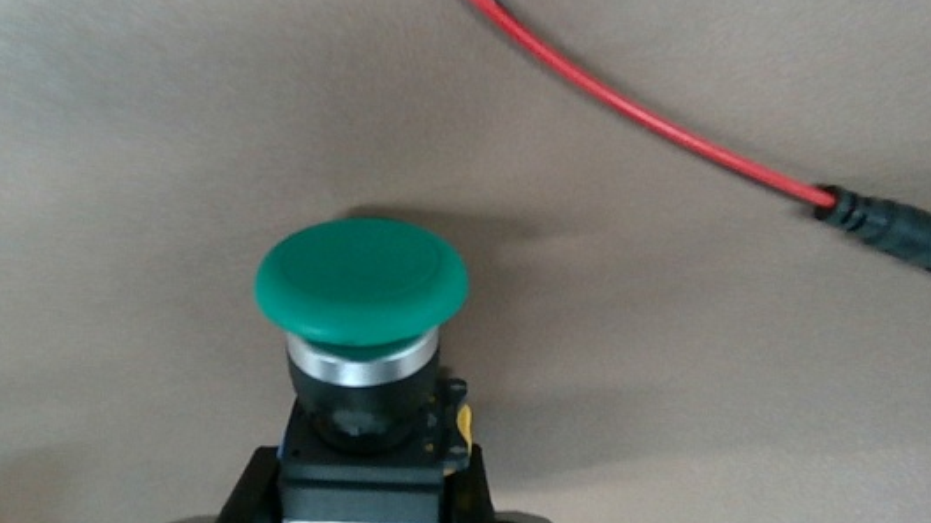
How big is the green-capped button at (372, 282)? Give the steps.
Real size ≈ 3.9 cm
Edges: (256, 282), (467, 282)
Size in pixels = 467 − 256 = 211 px
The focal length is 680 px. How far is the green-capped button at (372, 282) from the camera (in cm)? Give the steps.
Distance from the camera = focal length × real size / size in pixels = 680 × 3.9 / 211 = 12.6 cm
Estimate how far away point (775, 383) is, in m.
0.148
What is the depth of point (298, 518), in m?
0.137
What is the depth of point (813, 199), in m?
0.127
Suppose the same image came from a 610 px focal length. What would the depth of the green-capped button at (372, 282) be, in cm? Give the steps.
Distance from the camera = focal length × real size / size in pixels = 610 × 3.9 / 211 = 11.3 cm
